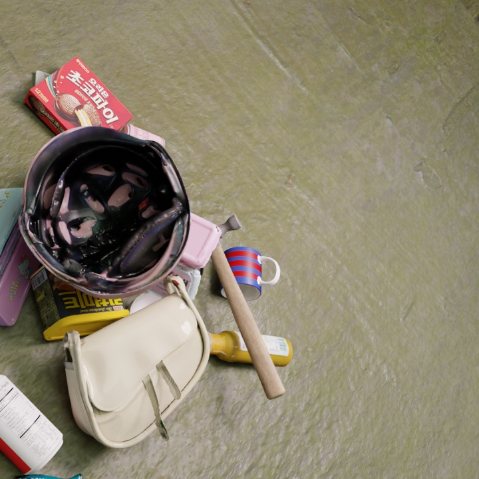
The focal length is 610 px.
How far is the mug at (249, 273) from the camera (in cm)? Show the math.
Edges: (232, 247), (256, 298)
Physical size parallel to the image plane ≈ 10.4 cm
Size in pixels = √((256 - 232)² + (298 - 247)²) = 56 px
Depth = focal length × physical size / size in pixels = 610 × 10.4 / 56 = 113.3 cm
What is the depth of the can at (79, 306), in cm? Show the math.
Edges: (37, 308), (127, 309)
Physical size parallel to the image plane ≈ 13.8 cm
Size in pixels = √((127 - 37)² + (309 - 308)²) = 90 px
Depth = focal length × physical size / size in pixels = 610 × 13.8 / 90 = 93.5 cm
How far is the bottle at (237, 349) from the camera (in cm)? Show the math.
Edges: (212, 345), (292, 352)
Physical size parallel to the image plane ≈ 14.2 cm
Size in pixels = √((292 - 212)² + (352 - 345)²) = 80 px
Depth = focal length × physical size / size in pixels = 610 × 14.2 / 80 = 108.3 cm
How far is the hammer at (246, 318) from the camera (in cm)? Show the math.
Edges: (221, 225), (269, 398)
Physical size parallel to the image plane ≈ 30.7 cm
Size in pixels = √((269 - 221)² + (398 - 225)²) = 180 px
Depth = focal length × physical size / size in pixels = 610 × 30.7 / 180 = 104.0 cm
